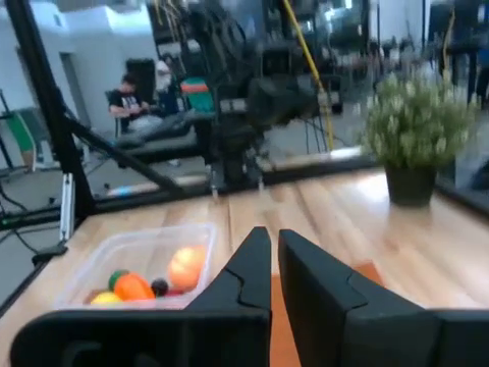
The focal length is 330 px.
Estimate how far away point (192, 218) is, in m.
0.683
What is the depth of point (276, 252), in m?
0.479
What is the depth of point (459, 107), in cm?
47.7
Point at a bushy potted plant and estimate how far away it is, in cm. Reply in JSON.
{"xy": [419, 116], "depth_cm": 47.8}
